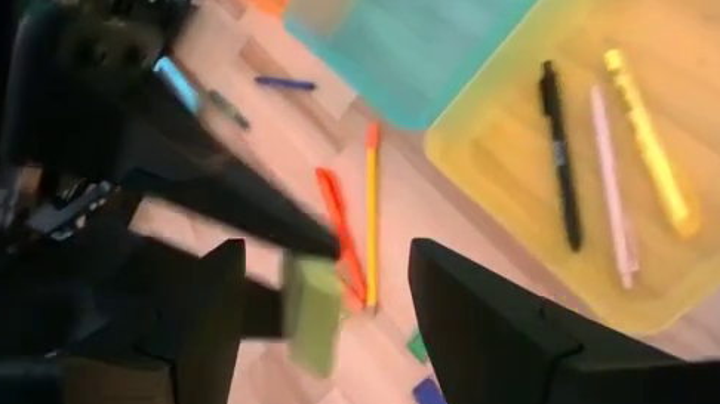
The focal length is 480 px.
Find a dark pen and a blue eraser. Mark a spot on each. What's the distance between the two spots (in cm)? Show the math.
Dark pen: at (548, 82), depth ~ 36.5 cm
Blue eraser: at (427, 392), depth ~ 40.1 cm
Gap in the image plane ~ 26.7 cm
Depth gap = 40.1 - 36.5 = 3.6 cm
Distance = sqrt(gap in the image plane**2 + depth gap**2) = sqrt(26.7**2 + 3.6**2) = 26.9 cm
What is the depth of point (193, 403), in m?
0.064
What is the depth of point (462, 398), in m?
0.083
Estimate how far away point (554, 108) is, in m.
0.361
